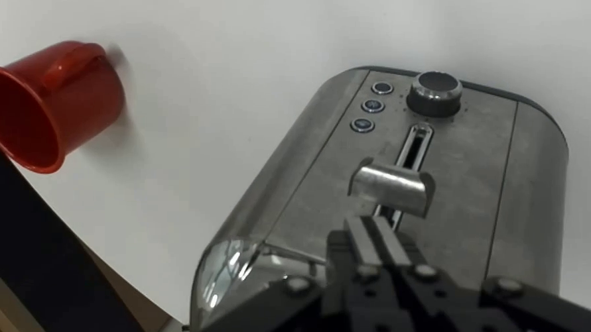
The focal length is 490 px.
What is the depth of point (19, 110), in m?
0.423
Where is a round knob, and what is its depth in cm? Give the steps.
Location: (434, 93)
Edge pixels: (409, 90), (460, 98)
Span in pixels = sqrt((460 - 409)**2 + (98 - 90)**2) = 52 px
Actual span ~ 2.6 cm
Distance from the camera = focal length * actual span / span in pixels = 490 * 2.6 / 52 = 24.5 cm
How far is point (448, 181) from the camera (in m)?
0.217
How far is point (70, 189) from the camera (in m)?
0.562
